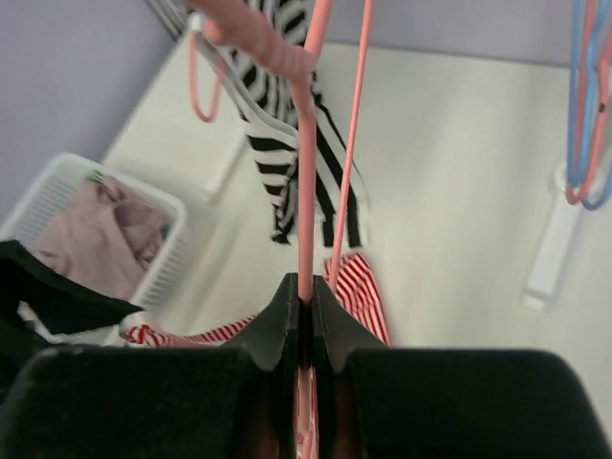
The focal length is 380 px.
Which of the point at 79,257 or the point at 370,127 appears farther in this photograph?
the point at 370,127

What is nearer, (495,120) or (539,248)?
(539,248)

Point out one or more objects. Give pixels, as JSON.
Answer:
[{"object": "bare pink hanger", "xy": [306, 191]}]

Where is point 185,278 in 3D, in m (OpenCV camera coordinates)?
(-0.211, 0.076, 0.632)

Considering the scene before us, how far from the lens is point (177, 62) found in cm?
85.3

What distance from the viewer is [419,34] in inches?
25.07

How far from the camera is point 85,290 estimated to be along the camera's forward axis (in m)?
0.298

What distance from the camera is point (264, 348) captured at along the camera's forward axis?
0.078 metres

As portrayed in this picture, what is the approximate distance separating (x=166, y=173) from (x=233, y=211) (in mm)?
186

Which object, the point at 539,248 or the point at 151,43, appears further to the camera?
the point at 151,43

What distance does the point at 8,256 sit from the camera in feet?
0.838

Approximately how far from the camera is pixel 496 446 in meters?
0.028

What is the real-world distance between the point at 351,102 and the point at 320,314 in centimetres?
63.1

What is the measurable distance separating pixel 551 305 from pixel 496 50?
41.1cm

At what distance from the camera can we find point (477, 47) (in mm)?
611

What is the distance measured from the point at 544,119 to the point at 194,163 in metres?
0.600

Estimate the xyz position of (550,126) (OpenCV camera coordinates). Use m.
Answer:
(0.357, -0.159, 0.550)

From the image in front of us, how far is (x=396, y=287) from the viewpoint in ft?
1.732
